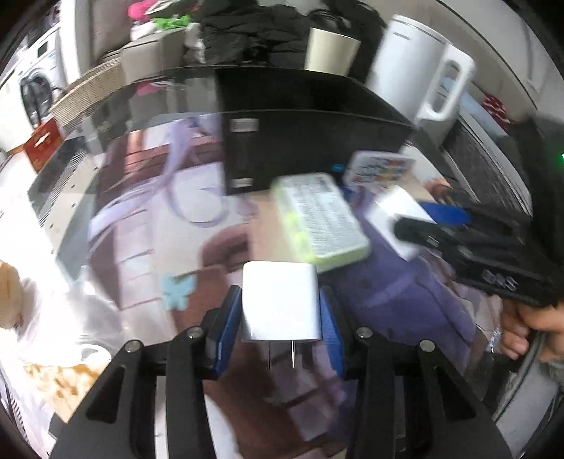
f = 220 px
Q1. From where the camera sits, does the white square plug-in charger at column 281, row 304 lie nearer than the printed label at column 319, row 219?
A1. Yes.

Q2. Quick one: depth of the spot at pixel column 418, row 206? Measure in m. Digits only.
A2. 0.157

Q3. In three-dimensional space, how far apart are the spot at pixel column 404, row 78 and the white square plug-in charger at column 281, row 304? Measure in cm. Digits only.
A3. 41.0

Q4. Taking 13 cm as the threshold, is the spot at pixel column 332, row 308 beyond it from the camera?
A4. No.

